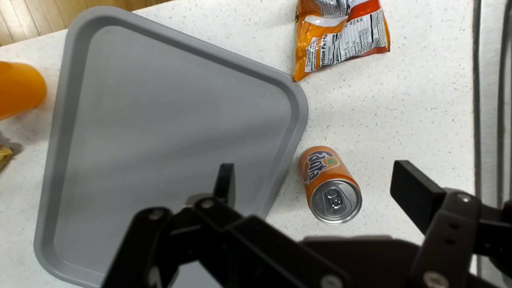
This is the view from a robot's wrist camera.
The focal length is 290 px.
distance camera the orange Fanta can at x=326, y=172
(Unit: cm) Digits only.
30.8
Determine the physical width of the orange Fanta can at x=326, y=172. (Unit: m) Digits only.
0.050
